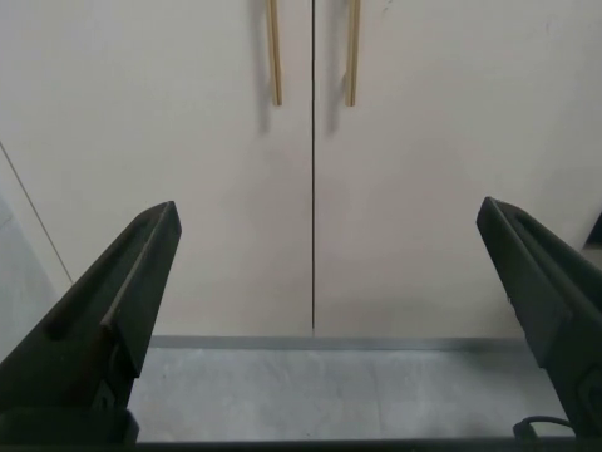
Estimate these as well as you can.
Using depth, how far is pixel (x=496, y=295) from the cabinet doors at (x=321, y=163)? My estimate is 0.383 meters.
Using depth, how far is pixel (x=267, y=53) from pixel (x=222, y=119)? My estimate is 0.097 meters.
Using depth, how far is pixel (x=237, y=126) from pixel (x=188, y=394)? My estimate is 0.542 meters.
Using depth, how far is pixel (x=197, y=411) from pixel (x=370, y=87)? My estimate is 0.637 meters.
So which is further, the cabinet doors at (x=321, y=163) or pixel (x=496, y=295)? Pixel (x=496, y=295), by depth.
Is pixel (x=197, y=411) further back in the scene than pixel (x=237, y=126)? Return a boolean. true
